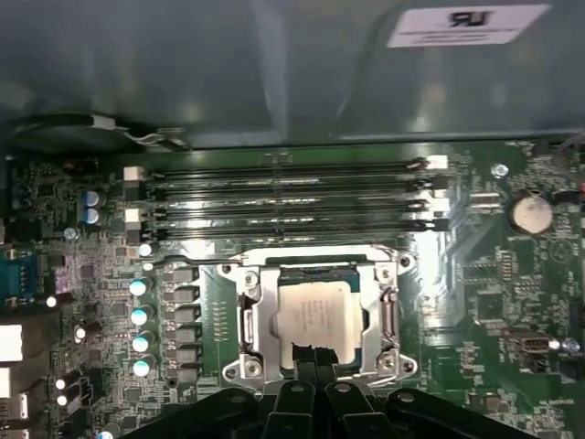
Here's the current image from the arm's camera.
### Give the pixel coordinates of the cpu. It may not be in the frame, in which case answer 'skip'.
(315, 312)

